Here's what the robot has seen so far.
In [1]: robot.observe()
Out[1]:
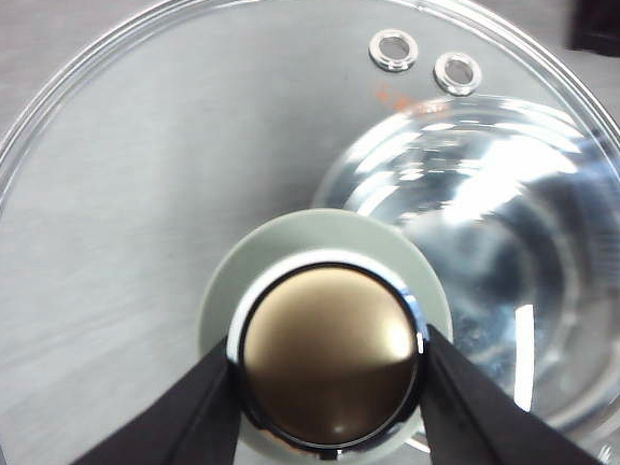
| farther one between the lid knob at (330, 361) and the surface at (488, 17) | surface at (488, 17) |
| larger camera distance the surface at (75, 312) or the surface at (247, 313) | surface at (75, 312) |
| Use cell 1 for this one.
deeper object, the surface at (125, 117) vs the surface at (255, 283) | surface at (125, 117) |
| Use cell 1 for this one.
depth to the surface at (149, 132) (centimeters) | 49.9 |
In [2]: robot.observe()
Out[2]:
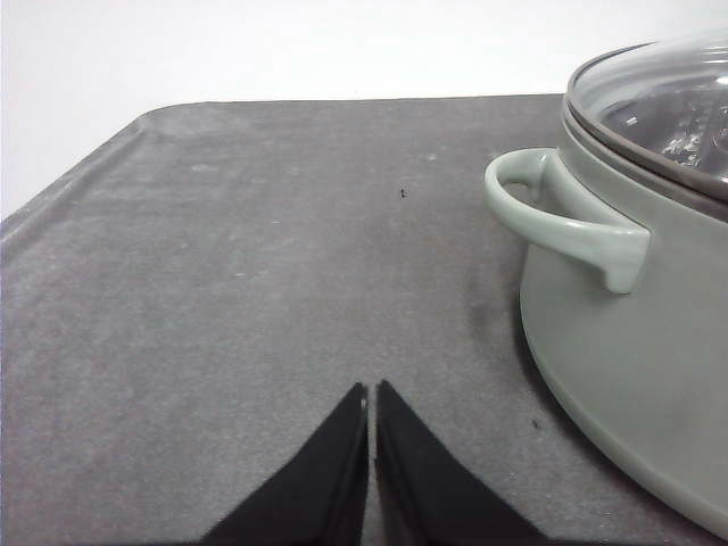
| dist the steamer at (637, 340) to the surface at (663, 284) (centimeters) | 2.5 |
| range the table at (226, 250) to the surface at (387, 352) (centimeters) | 17.2 |
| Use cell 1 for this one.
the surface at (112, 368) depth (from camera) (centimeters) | 44.8 |
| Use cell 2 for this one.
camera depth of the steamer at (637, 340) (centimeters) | 18.4 |
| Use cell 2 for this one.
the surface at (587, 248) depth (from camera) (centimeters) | 17.6 |
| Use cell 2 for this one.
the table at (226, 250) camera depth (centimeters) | 40.6 |
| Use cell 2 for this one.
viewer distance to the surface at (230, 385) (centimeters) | 28.9 |
